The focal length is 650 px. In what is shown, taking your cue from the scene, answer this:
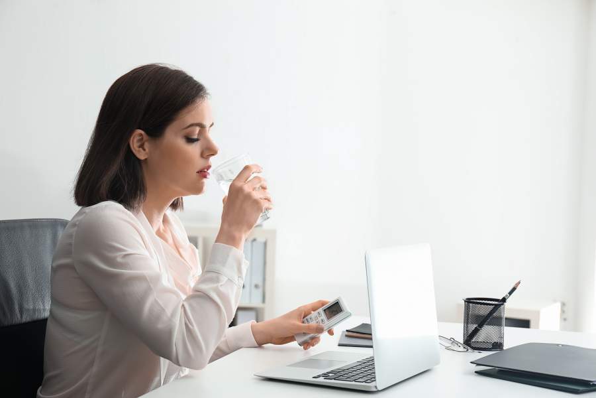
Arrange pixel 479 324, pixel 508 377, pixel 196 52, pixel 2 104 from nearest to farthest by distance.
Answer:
pixel 508 377, pixel 479 324, pixel 2 104, pixel 196 52

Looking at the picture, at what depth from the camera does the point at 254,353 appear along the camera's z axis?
1.39 m

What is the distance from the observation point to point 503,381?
1.16m

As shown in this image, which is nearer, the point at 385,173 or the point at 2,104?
the point at 2,104

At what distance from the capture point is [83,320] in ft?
4.20

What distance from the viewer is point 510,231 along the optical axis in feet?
12.3

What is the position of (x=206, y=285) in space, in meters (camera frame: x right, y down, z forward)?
(-0.17, 0.16, 1.24)

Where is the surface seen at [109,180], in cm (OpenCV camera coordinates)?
(-39, -4, 136)

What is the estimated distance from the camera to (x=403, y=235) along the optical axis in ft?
12.7

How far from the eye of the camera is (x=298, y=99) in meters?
3.71

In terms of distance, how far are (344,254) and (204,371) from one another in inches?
105

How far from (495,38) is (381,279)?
3028mm

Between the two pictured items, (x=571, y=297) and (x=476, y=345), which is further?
(x=571, y=297)

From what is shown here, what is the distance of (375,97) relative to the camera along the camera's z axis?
3.90 m

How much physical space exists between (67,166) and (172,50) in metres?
0.80

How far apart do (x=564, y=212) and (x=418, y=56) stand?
1223 mm

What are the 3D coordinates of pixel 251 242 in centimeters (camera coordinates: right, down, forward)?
(-23, 21, 320)

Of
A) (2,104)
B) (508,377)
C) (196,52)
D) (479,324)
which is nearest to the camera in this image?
(508,377)

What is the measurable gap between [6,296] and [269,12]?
8.80ft

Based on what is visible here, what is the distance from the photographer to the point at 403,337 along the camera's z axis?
45.2 inches

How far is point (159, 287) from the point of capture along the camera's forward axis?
3.89ft

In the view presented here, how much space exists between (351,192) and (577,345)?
7.87ft

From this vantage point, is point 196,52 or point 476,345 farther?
point 196,52
